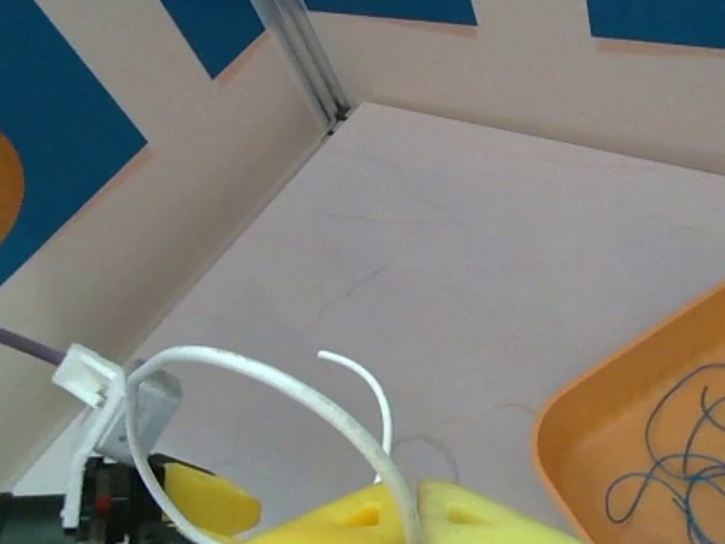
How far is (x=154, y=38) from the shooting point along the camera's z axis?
0.739m

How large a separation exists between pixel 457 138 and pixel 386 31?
0.472 feet

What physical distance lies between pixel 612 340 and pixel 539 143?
0.262m

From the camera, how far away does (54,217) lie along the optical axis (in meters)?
0.713

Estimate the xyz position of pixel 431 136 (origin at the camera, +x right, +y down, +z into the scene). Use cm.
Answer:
(8.2, -15.9, 79.6)

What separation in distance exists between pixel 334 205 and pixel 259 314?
156 mm

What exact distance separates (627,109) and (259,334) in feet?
1.398

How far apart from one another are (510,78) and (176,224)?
16.60 inches

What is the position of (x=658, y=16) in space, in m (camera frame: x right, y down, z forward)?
(0.243, -0.210, 0.539)

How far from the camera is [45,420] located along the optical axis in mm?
771

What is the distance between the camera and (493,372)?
0.570 meters

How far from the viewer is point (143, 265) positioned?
807 millimetres

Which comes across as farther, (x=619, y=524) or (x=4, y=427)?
(x=4, y=427)

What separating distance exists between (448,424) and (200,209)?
1.448 feet

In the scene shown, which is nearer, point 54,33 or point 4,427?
point 54,33

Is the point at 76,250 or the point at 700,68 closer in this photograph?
the point at 700,68

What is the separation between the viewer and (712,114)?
1.890 feet

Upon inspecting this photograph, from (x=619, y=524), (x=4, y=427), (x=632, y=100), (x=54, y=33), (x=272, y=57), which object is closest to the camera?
(x=619, y=524)

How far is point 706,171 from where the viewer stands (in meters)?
0.624

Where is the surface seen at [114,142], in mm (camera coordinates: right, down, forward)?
(-263, -139, 739)

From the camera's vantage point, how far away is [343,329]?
661 millimetres

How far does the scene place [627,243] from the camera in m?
0.598

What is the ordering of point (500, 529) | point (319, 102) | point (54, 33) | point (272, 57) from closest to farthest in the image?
point (500, 529) < point (54, 33) < point (272, 57) < point (319, 102)
